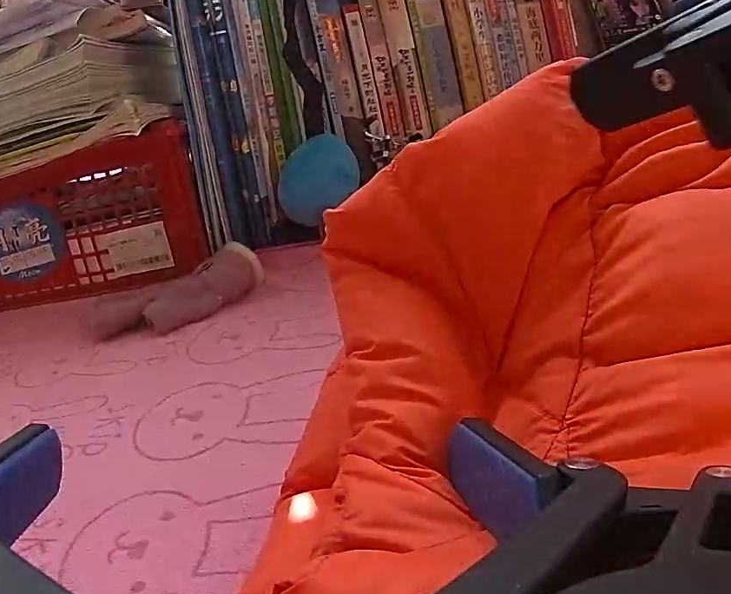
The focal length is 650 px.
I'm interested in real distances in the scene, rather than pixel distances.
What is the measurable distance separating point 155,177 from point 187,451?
0.310 meters

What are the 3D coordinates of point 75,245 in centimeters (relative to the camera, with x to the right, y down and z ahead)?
(-26.4, -4.7, 55.0)

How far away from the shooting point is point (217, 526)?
0.236 metres

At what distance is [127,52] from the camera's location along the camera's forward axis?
506 millimetres

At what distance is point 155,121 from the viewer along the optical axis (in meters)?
0.512

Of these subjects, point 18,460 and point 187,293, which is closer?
point 18,460

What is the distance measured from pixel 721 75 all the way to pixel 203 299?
1.314 feet

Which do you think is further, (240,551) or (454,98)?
(454,98)

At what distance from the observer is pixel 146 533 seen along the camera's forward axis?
235mm

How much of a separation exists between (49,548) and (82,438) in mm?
92

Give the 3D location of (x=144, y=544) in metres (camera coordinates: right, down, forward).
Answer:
(-0.083, 0.097, 0.228)

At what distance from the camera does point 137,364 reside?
1.290 feet

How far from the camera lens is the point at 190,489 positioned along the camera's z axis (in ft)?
0.854

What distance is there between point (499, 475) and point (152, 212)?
1.587ft

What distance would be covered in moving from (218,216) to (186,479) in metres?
0.329

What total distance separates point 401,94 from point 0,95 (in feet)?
1.154

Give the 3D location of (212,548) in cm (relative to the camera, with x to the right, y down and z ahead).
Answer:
(-5.4, 9.4, 22.4)

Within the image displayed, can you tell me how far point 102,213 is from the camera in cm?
54.0

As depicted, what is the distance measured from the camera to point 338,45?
1.780ft

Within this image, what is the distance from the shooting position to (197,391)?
349 mm

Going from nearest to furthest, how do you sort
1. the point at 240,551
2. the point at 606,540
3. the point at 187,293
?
the point at 606,540
the point at 240,551
the point at 187,293

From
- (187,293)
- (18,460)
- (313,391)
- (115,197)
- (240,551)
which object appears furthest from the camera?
(115,197)

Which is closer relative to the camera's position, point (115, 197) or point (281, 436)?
point (281, 436)
